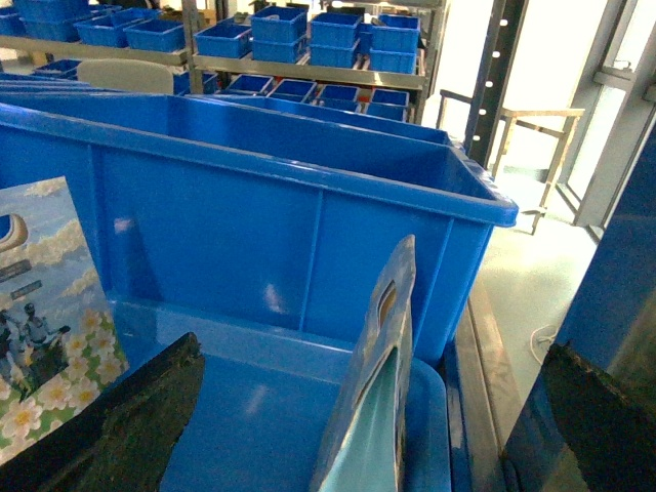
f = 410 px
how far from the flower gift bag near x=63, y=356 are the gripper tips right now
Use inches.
10.4
